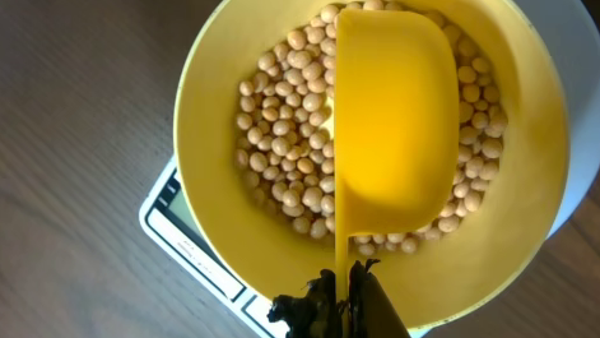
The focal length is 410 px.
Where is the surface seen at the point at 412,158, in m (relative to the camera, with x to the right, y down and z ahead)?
(0.025, -0.002, 0.092)

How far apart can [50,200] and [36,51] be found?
91mm

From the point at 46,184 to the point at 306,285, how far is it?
0.665 feet

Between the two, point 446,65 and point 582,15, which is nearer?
point 446,65

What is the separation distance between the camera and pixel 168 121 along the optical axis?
0.23m

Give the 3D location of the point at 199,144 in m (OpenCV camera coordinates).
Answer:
(-0.035, -0.009, 0.150)

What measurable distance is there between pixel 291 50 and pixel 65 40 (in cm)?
15.7

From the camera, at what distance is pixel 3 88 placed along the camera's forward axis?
262 millimetres

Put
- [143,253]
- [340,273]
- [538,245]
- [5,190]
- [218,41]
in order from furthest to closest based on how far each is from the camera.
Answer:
[5,190], [143,253], [218,41], [538,245], [340,273]

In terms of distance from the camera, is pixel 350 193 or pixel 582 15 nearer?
pixel 350 193

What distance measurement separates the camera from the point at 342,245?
3.47 inches

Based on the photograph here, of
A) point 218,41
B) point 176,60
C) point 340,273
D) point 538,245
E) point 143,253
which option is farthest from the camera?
point 143,253

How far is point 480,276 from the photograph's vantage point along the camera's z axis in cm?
13.0

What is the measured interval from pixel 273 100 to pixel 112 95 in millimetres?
126

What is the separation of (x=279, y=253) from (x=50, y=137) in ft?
0.60

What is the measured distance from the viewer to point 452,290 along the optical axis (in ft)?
0.44

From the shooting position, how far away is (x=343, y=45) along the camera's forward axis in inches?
3.68

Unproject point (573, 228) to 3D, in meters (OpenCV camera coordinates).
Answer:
(0.130, 0.028, 0.185)

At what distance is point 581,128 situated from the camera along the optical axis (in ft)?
0.46

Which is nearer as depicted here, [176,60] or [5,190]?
[176,60]

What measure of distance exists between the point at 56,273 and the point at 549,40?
311 millimetres

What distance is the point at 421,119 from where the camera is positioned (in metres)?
0.09

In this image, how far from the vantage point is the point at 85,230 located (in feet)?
0.89
